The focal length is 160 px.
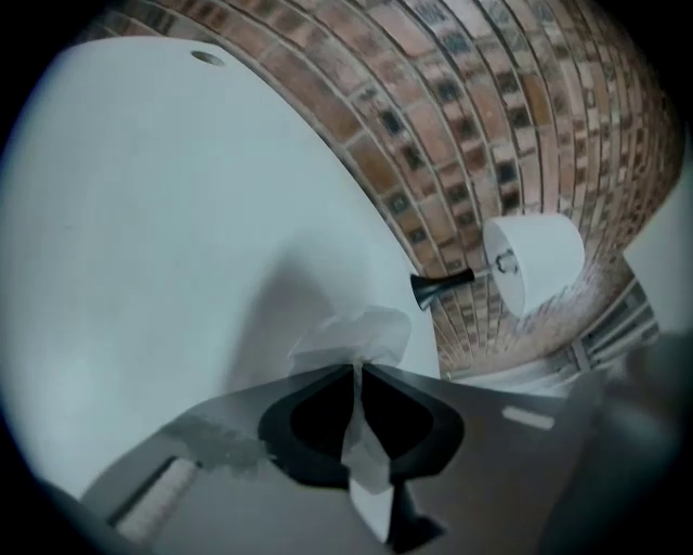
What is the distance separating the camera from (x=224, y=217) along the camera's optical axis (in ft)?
0.236

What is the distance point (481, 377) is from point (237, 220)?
336.7 centimetres

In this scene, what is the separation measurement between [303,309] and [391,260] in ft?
0.720

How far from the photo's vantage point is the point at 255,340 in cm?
6.7

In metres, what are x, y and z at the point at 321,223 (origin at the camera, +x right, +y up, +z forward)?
(-0.028, 0.055, 0.144)

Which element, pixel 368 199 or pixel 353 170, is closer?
pixel 353 170

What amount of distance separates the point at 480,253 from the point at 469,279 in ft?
0.471

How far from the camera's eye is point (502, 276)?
285 millimetres

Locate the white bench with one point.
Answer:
[162, 217]

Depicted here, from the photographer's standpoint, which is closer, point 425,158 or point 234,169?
point 234,169

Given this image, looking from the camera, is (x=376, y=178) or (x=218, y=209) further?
(x=376, y=178)

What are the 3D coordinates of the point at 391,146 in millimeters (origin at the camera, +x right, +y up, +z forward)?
(70, 243, 236)

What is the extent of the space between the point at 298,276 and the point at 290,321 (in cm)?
3.0

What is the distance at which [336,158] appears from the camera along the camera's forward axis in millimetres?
249

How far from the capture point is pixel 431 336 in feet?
1.169

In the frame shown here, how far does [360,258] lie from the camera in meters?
0.184

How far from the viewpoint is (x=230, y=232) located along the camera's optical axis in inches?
2.86

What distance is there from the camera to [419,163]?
25.0cm
